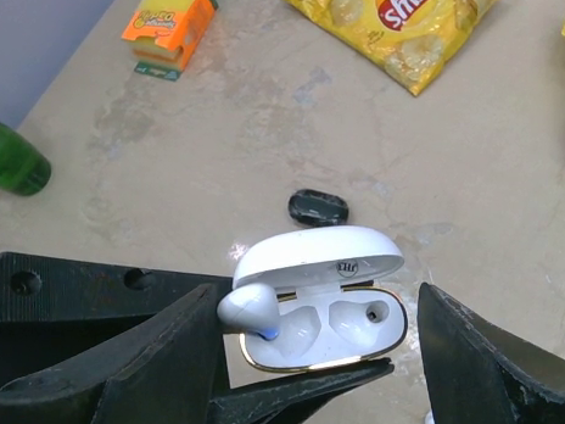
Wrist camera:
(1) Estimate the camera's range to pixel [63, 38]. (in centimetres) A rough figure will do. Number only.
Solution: 73
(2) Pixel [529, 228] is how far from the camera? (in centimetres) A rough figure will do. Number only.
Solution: 47
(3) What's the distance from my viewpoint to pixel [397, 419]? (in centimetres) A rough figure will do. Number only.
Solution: 43
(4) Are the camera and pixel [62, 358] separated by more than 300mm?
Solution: No.
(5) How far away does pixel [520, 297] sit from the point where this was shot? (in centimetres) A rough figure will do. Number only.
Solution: 45
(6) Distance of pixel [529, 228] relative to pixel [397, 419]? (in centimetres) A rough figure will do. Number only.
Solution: 23
